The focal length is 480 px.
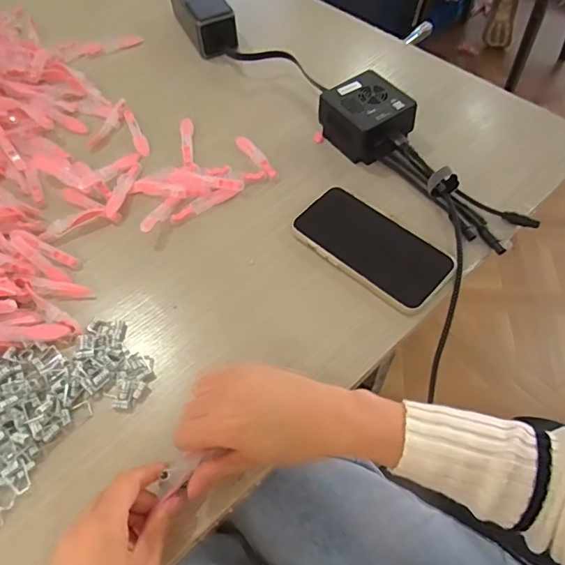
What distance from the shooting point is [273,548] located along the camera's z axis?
0.398 m

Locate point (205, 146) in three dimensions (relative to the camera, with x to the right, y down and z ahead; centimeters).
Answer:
(-8.5, -15.0, 53.5)

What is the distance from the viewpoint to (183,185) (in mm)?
491

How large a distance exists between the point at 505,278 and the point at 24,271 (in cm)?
119.0

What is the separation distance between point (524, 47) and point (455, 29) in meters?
0.586

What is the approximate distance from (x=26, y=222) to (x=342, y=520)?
407 millimetres

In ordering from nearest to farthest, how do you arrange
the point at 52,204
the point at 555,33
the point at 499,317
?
the point at 52,204 < the point at 499,317 < the point at 555,33

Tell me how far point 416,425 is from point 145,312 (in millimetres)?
245

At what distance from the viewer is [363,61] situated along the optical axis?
66.7cm

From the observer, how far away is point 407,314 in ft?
1.360

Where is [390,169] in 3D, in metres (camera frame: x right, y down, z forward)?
(0.113, -0.118, 0.504)

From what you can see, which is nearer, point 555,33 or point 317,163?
point 317,163

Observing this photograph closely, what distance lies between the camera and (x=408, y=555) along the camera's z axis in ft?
1.326

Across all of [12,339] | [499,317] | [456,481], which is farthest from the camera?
[499,317]

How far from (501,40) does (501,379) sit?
1.235m

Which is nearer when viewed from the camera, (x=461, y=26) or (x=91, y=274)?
(x=91, y=274)

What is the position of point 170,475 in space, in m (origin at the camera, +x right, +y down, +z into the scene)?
(-0.078, 0.135, 0.338)

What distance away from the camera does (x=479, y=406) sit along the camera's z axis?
1.202 meters

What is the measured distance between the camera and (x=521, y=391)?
1.165 m

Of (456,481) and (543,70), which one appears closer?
(456,481)

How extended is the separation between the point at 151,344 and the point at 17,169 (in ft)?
0.895

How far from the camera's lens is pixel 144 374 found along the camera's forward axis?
0.395m

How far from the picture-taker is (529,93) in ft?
5.701
